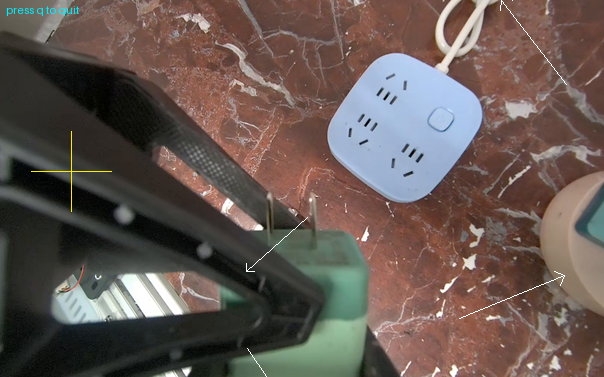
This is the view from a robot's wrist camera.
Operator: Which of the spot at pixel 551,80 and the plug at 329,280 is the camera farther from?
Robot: That would be the spot at pixel 551,80.
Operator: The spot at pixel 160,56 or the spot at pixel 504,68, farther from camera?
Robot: I think the spot at pixel 160,56.
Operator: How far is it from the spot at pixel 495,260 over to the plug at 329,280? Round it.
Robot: Just about 21 cm.
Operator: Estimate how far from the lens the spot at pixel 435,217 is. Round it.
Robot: 22 cm or so.
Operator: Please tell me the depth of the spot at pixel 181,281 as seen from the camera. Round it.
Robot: Looks like 27 cm.
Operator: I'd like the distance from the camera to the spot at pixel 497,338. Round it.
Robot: It's 21 cm away.
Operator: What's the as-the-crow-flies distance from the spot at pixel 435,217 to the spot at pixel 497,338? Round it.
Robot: Somewhere around 10 cm.
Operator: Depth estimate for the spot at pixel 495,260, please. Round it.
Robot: Depth: 21 cm.
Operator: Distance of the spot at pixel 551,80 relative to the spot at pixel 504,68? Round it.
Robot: I'd say 3 cm.
